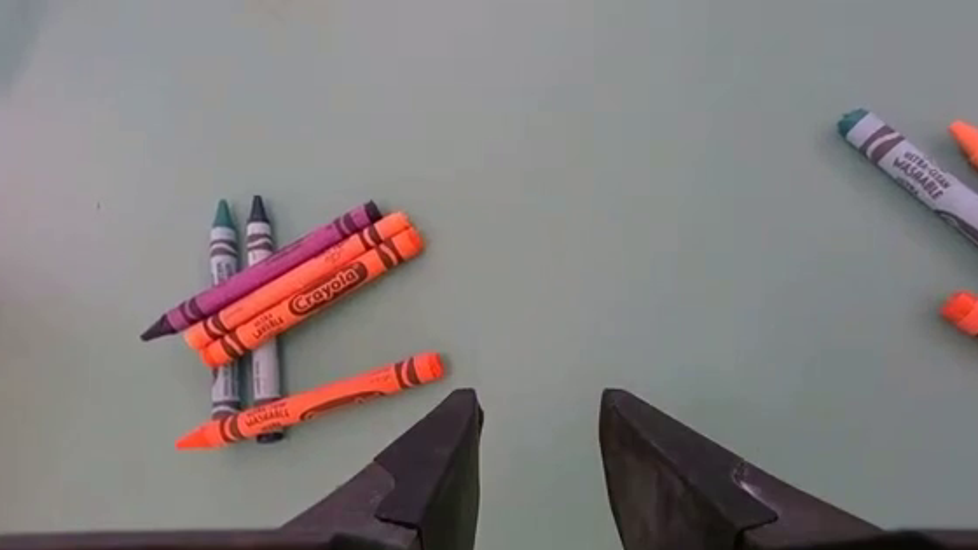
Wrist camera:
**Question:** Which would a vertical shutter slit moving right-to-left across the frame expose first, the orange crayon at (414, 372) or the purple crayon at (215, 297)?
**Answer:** the orange crayon

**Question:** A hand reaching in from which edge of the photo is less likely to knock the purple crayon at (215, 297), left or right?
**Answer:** right

